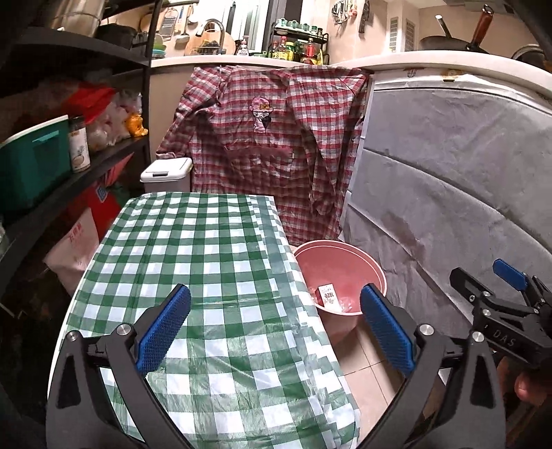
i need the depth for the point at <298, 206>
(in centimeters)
91.6
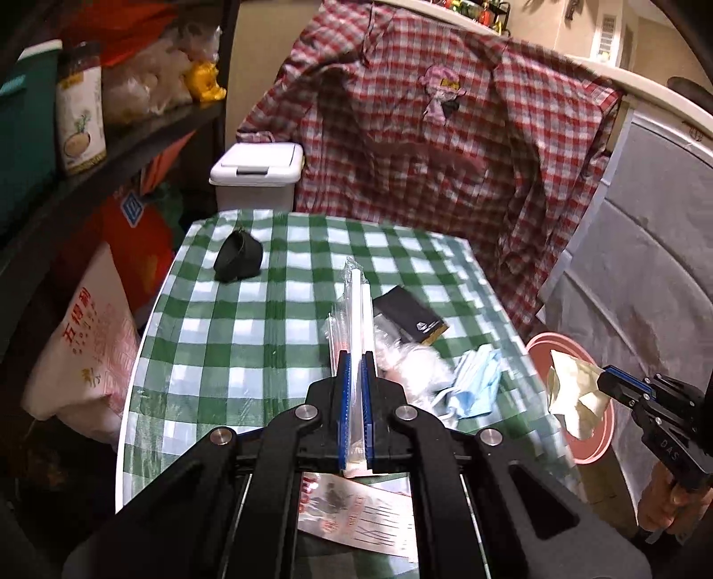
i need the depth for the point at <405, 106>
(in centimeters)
55.6
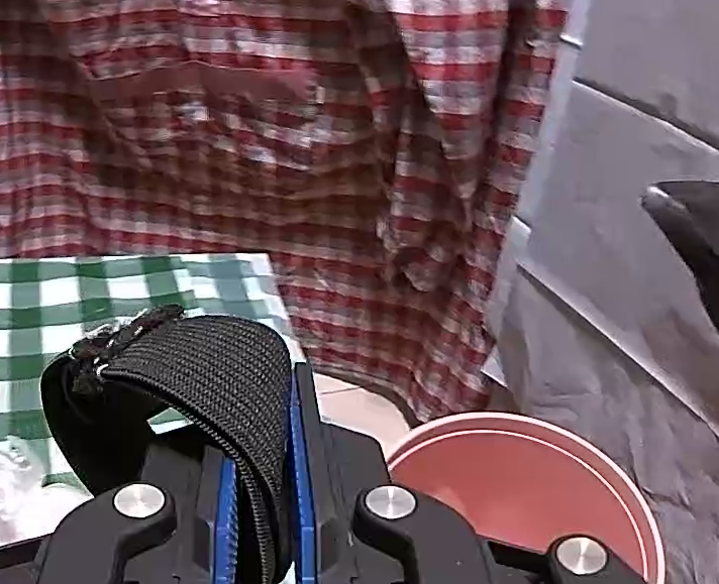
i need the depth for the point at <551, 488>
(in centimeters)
52.5
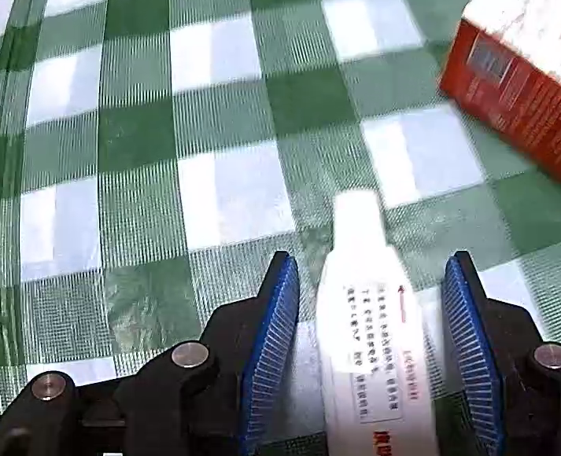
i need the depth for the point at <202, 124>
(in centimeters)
15.6
